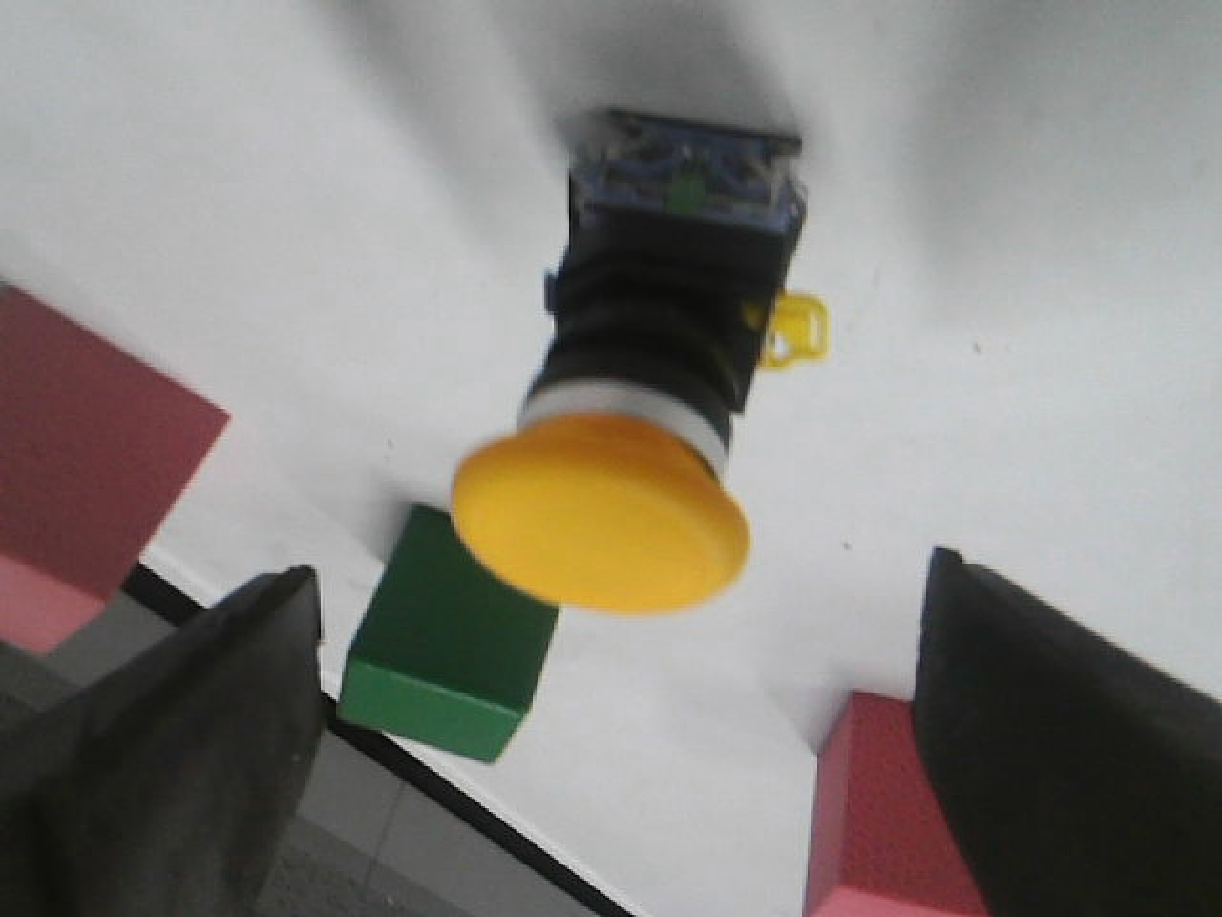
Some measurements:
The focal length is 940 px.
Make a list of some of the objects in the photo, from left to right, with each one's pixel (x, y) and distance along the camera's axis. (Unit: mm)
1. red block: [98, 444]; 224 mm
2. green block: [445, 654]; 240 mm
3. yellow push button switch: [592, 511]; 104 mm
4. red block: [884, 847]; 263 mm

